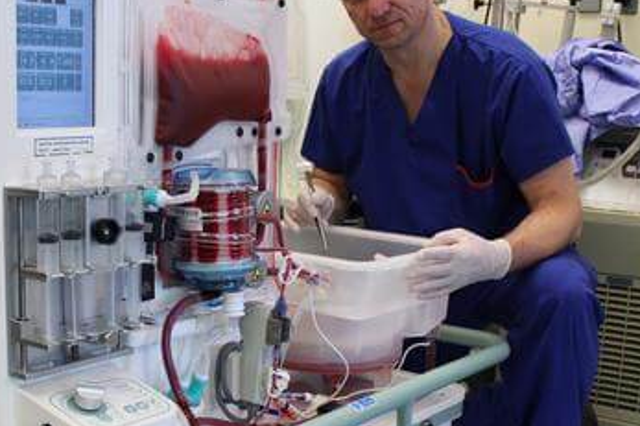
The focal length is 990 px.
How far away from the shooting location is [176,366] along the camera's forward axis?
1405 millimetres

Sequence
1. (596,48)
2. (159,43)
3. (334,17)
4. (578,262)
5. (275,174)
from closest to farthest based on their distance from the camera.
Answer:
(159,43) → (275,174) → (578,262) → (596,48) → (334,17)

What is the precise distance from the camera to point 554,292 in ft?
5.96

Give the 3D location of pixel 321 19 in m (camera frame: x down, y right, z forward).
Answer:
(-0.72, 0.00, 3.76)

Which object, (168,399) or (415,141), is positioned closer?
(168,399)

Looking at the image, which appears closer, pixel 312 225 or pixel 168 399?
pixel 168 399

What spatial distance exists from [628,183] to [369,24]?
0.90 m

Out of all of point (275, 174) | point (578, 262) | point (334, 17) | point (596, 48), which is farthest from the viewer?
point (334, 17)

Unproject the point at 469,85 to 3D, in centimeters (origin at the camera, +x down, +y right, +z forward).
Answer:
(-25, 29, 199)

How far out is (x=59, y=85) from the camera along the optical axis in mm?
1185

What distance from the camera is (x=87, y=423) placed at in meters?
1.13

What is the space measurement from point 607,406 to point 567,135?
2.68 feet

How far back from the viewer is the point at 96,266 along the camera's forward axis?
122 cm

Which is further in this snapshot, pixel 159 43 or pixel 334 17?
pixel 334 17

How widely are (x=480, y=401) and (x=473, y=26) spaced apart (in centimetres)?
76

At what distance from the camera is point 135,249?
130cm

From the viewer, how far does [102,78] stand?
124cm

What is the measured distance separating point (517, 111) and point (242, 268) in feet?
2.56

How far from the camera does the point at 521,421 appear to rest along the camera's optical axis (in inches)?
72.0

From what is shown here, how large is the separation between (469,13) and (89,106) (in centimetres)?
247

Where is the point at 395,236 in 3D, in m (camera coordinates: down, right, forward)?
(0.05, 0.14, 1.87)

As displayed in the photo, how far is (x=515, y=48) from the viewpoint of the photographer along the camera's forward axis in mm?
1994

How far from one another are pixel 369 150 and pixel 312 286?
1.78 feet
